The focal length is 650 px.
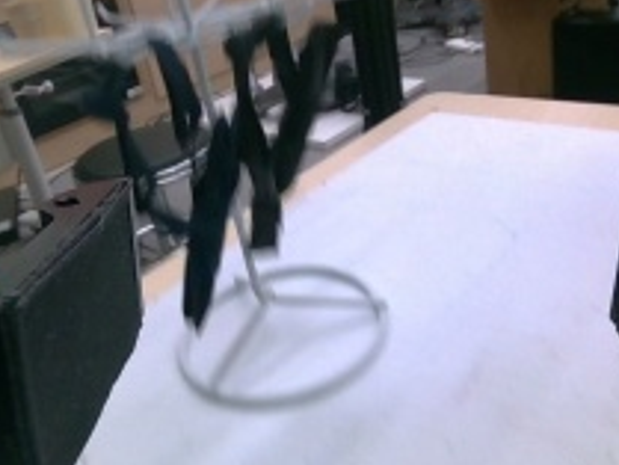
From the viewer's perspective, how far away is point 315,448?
13.41 inches

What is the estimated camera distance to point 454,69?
2.89 m

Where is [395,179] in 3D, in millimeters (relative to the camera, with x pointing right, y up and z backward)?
(80, 50, -595)

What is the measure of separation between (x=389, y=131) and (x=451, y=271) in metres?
0.32

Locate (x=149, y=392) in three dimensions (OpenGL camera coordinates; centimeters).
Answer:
(-9.7, -9.7, -40.1)

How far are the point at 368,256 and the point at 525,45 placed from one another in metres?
2.04

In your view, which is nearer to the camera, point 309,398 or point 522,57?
point 309,398

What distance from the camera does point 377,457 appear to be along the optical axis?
0.33 meters

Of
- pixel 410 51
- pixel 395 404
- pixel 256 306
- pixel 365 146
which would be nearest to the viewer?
pixel 395 404

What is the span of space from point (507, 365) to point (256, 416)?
14.4 cm

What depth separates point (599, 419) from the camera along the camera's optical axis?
1.064 ft

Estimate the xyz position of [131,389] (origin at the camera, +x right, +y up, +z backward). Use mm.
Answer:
(-110, -96, -405)

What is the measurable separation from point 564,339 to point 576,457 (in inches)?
3.37

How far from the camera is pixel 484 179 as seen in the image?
565 mm

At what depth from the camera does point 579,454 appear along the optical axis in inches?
12.16

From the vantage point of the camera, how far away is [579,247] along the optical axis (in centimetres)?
45.1

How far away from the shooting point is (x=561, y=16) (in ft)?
7.06

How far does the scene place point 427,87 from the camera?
2.74 meters

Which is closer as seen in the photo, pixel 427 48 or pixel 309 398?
pixel 309 398

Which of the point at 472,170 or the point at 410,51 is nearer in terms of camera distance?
the point at 472,170

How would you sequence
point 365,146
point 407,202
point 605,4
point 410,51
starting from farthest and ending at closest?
1. point 410,51
2. point 605,4
3. point 365,146
4. point 407,202

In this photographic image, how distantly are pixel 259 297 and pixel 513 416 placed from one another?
0.19 metres

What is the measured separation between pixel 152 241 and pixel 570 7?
65.72 inches
